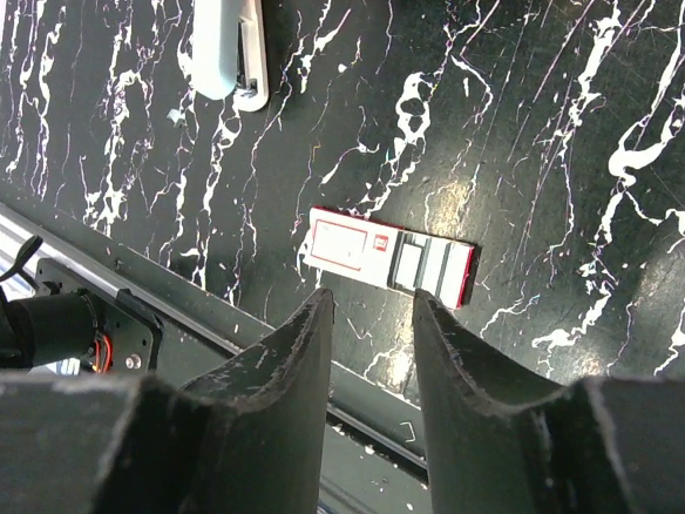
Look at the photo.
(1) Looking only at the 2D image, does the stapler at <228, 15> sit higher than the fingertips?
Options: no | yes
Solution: yes
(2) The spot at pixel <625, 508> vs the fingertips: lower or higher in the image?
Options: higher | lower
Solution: lower
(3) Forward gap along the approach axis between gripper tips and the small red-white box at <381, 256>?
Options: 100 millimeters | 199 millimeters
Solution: 100 millimeters
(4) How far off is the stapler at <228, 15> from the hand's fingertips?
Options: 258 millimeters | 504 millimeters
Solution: 258 millimeters
